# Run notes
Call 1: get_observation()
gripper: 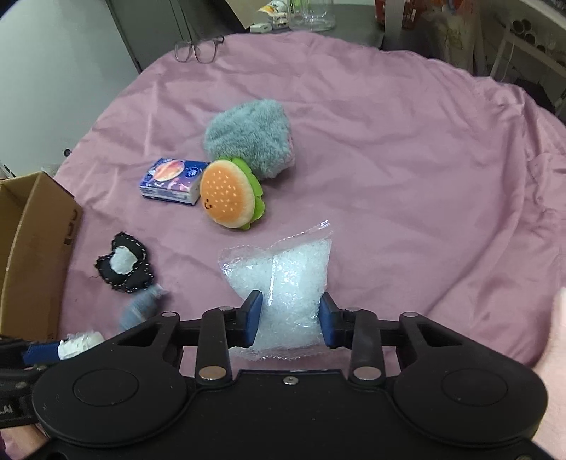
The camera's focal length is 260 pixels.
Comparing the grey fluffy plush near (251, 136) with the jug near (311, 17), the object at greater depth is the jug.
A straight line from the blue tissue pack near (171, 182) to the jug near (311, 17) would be 21 in long.
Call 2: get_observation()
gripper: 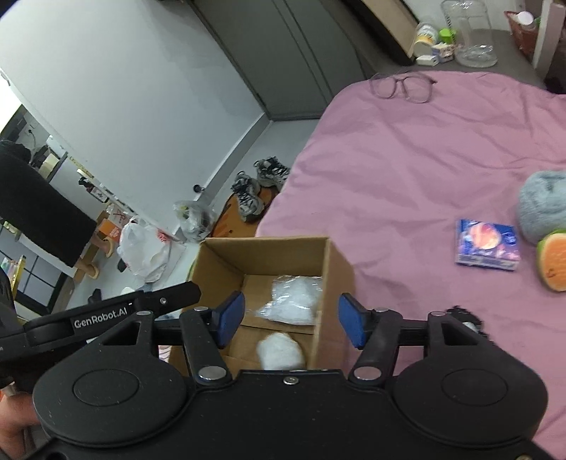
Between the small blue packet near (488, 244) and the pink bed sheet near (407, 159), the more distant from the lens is the pink bed sheet.
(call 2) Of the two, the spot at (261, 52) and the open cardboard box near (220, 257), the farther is the spot at (261, 52).
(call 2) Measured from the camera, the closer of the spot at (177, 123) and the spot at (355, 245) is the spot at (355, 245).
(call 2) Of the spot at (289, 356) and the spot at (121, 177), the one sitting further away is the spot at (121, 177).
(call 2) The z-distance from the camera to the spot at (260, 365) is 11 in.
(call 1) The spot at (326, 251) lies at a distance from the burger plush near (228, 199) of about 4 in.
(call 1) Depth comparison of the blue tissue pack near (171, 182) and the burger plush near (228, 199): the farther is the blue tissue pack.
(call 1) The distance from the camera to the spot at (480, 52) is 18 in.
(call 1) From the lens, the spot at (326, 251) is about 6 in away.
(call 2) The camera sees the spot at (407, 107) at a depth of 15 in.
